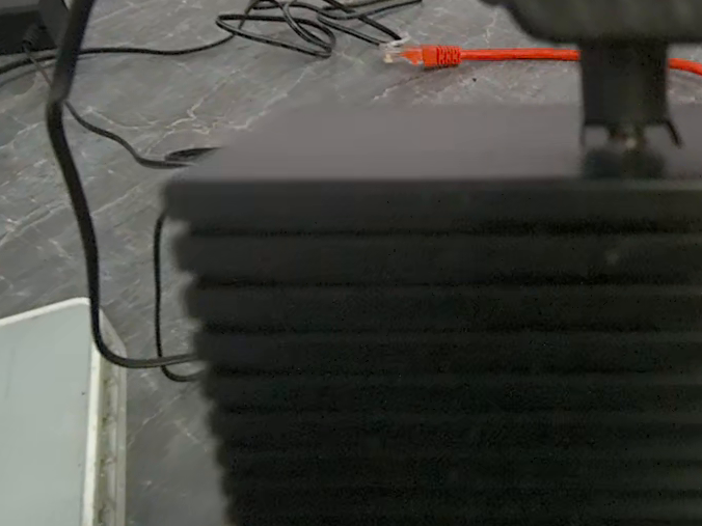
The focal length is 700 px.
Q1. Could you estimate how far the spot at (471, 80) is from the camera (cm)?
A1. Around 37.7 centimetres.

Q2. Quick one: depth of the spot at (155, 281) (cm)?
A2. Around 32.0 centimetres.

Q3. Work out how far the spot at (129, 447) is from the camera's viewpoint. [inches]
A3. Around 10.7 inches.

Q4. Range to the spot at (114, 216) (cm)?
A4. Around 35.3 centimetres.

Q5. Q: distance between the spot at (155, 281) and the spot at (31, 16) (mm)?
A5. Around 206 millimetres.

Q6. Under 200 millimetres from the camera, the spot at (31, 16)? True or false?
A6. False.

